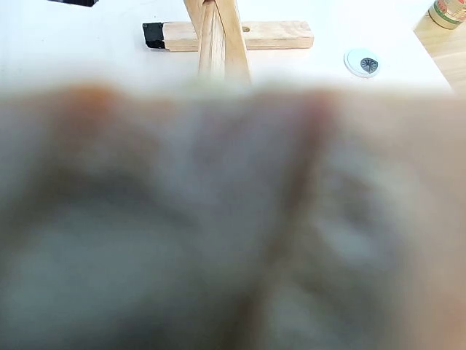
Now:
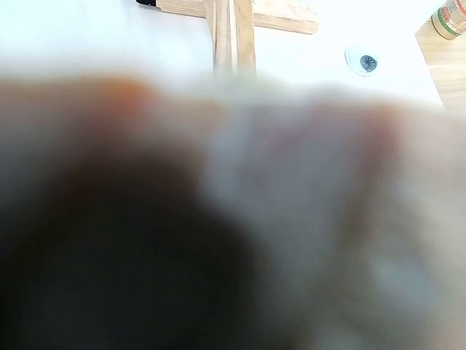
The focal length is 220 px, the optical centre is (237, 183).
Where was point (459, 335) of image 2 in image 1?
out of view
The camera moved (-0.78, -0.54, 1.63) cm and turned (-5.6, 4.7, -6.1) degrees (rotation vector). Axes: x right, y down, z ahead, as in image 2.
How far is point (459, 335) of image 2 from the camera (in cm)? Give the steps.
Match in image 1: out of view, so can't triangulate
Depth by eye ≈ 11.5 cm
